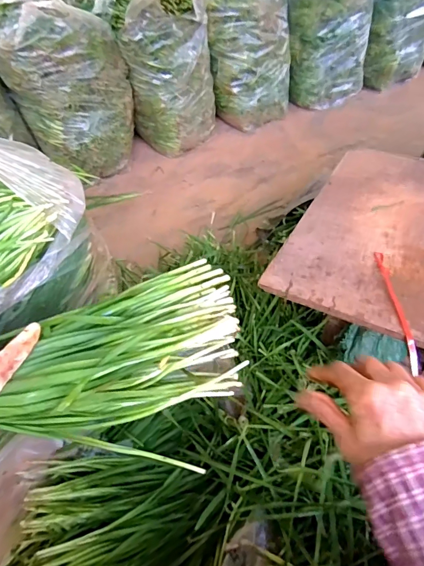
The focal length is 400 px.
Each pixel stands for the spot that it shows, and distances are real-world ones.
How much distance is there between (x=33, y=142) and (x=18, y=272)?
40.31 inches

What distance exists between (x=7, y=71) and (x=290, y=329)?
1116mm

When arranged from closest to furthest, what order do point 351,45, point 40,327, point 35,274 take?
point 40,327 → point 35,274 → point 351,45

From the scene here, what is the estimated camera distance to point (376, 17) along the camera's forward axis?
4.962ft

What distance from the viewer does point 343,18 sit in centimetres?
141.1

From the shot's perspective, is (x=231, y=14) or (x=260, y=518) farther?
(x=231, y=14)

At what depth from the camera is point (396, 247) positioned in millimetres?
588

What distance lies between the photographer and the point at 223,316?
373 mm

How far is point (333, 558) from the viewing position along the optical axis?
20.97 inches

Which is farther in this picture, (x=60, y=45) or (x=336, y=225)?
(x=60, y=45)

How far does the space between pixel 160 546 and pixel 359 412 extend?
0.50 m

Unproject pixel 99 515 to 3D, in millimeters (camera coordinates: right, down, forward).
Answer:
(-175, 363, 622)

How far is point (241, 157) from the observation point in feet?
4.83

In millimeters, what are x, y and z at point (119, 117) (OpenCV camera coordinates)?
(-307, -553, 1340)

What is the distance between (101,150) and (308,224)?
37.04 inches

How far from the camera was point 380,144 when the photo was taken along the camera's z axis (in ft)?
4.95

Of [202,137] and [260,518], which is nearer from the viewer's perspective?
[260,518]

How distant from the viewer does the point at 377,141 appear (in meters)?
1.52

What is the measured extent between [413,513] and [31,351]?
0.32m

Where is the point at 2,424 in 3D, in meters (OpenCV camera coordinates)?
(-0.173, 0.117, 0.332)

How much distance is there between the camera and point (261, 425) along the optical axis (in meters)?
0.62

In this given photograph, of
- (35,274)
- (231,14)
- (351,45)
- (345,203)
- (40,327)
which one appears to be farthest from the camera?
(351,45)

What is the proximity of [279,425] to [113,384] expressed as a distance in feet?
1.19
